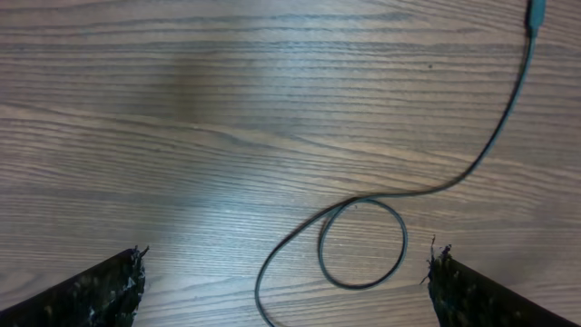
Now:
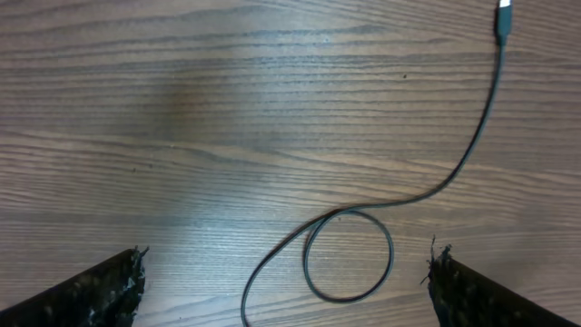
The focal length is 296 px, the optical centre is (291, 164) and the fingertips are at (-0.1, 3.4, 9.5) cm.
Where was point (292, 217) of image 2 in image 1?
[310, 203]
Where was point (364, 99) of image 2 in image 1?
[388, 88]
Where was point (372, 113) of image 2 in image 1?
[395, 103]
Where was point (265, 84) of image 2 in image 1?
[290, 68]
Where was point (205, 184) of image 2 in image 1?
[226, 167]
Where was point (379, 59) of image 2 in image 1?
[406, 48]
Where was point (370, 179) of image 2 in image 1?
[389, 168]
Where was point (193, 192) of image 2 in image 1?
[214, 174]
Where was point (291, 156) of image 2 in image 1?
[312, 143]
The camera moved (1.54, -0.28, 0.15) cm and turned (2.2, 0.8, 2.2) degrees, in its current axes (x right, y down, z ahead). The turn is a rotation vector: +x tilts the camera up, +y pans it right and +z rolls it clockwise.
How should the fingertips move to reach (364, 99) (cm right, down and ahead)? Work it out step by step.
In image 1: (388, 88)
Lens distortion: small
With the camera's turn undone = (388, 88) rotated by (-2.2, -0.8, -2.2) degrees = (380, 97)
Parallax in x = 380 − 364 = 16 px
Pixels from centre = 380 − 291 = 89 px
Depth = (focal length × move right − pixels from centre × move ahead) / parallax = (296 × 1.54 − 89 × 0.15) / 16 = (455.84 − 13.35) / 16 = 442.49 / 16 = 27.7 cm
Right of the camera = (x − centre x) × depth / focal length = (364 − 291) × 27.7 / 296 = 6.8 cm
Down from the camera = (y − centre y) × depth / focal length = (99 − 164) × 27.7 / 296 = -6.1 cm
Offset = (right, down, depth) − fingertips = (6.8, -6.1, 27.7) − (-0.1, 3.4, 9.5) = (6.9, -9.5, 18.2) cm
If I closed now, would that point be between the fingertips? no
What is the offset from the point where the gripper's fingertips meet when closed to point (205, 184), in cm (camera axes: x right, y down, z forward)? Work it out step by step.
In image 1: (226, 167)
Lens distortion: small
With the camera's turn undone = (226, 167) rotated by (-2.2, -0.8, -2.2) degrees = (222, 181)
Parallax in x = 222 − 205 = 17 px
Pixels from centre = 222 − 291 = -69 px
Depth = (focal length × move right − pixels from centre × move ahead) / parallax = (296 × 1.54 − (-69) × 0.15) / 17 = (455.84 − (-10.35)) / 17 = 466.19 / 17 = 27.4 cm
Right of the camera = (x − centre x) × depth / focal length = (205 − 291) × 27.4 / 296 = -8.0 cm
Down from the camera = (y − centre y) × depth / focal length = (184 − 164) × 27.4 / 296 = 1.9 cm
Offset = (right, down, depth) − fingertips = (-8.0, 1.9, 27.4) − (-0.1, 3.4, 9.5) = (-7.9, -1.5, 17.9) cm
If I closed now, would that point be between the fingertips? no
